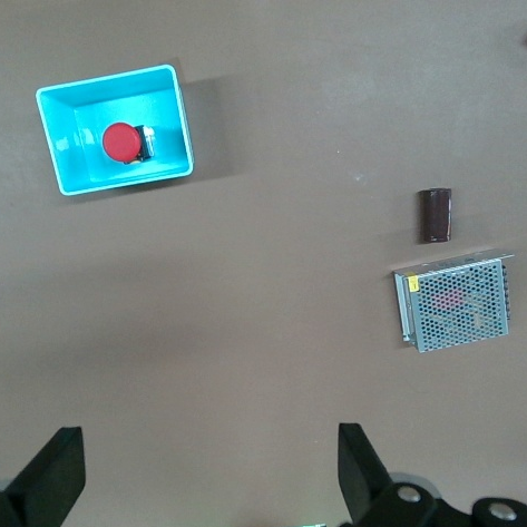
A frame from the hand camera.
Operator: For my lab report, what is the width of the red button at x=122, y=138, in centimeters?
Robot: Roughly 3.9 cm
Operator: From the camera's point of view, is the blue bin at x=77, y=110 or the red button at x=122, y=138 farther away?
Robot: The blue bin
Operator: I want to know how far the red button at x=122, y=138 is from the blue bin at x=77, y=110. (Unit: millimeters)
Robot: Roughly 109 mm
